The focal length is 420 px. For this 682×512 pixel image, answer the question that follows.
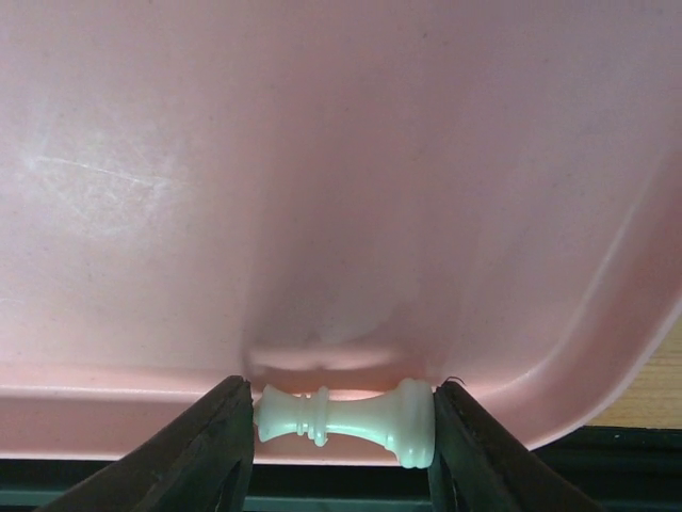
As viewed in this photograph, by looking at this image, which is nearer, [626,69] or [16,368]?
[626,69]

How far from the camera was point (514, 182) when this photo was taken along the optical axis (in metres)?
0.072

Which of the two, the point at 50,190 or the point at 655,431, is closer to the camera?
the point at 50,190

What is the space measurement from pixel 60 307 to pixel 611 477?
166 mm

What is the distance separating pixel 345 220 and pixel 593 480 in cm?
12.9

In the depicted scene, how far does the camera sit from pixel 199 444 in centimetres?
6.1

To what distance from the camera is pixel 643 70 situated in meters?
0.063

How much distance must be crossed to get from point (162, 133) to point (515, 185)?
0.195ft

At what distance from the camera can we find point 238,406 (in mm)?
78

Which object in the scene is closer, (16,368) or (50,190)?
(50,190)

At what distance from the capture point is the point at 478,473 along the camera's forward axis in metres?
0.061

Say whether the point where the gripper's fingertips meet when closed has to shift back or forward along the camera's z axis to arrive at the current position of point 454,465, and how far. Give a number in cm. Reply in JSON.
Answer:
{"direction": "back", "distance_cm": 2.1}

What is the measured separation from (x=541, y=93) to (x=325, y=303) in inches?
2.11

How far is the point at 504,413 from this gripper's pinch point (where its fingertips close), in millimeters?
38

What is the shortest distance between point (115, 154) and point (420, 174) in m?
0.050

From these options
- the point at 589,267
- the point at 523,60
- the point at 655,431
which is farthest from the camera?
the point at 655,431

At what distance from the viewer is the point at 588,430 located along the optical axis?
0.410 ft

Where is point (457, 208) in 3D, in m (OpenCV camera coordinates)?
(0.021, -0.008, 0.075)

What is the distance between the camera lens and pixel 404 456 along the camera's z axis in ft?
0.289

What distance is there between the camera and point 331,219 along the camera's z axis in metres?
0.075

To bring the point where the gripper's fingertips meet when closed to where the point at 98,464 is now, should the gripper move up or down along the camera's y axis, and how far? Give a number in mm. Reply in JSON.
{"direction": "down", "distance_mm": 31}

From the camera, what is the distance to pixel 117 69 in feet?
0.198

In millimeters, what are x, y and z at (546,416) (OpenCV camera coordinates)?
(47, 37, 95)

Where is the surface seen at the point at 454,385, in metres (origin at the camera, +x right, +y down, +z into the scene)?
(0.023, 0.026, 0.085)

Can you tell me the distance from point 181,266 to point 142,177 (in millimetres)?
18

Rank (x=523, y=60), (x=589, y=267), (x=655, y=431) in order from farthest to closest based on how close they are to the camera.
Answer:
(x=655, y=431)
(x=589, y=267)
(x=523, y=60)

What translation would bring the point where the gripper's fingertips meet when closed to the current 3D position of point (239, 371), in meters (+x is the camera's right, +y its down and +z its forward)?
(-0.025, -0.007, 0.001)
